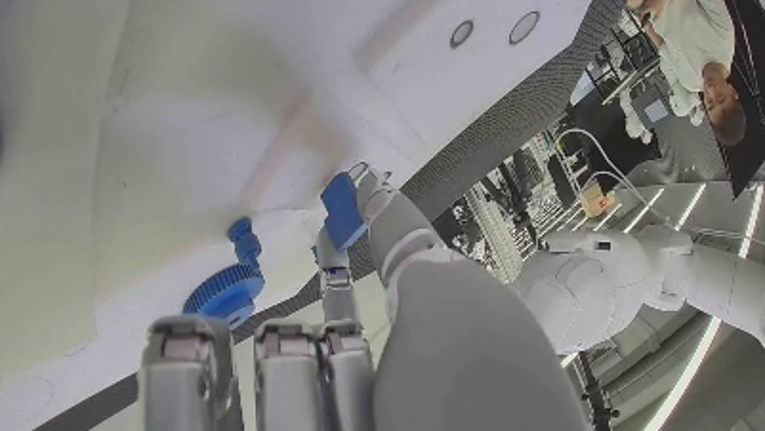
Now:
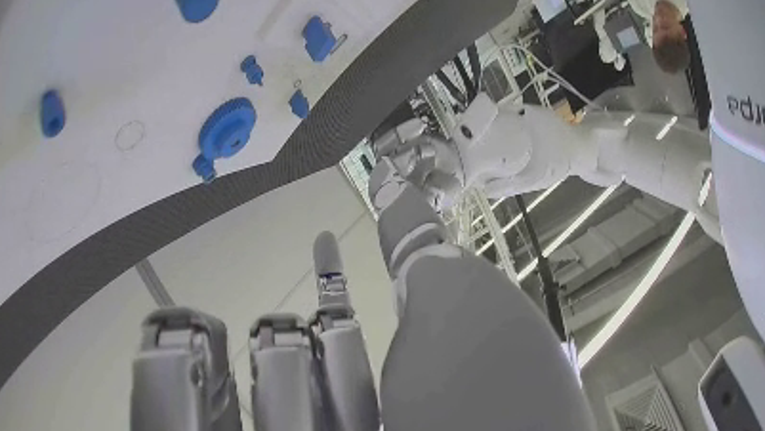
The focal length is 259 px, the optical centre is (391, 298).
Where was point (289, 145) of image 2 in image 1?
[316, 278]
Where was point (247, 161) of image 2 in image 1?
[263, 305]
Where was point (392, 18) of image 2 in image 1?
[448, 141]
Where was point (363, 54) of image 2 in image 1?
[408, 182]
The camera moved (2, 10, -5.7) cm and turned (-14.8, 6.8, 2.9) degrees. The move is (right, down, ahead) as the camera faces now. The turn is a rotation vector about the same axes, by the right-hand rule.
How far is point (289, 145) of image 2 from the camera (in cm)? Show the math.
Match in image 1: (316, 278)
Lens distortion: too large to triangulate
Estimated depth: about 39.3 cm
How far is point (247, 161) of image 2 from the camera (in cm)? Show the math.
Match in image 1: (263, 305)
Lens distortion: too large to triangulate
Estimated depth: about 31.2 cm
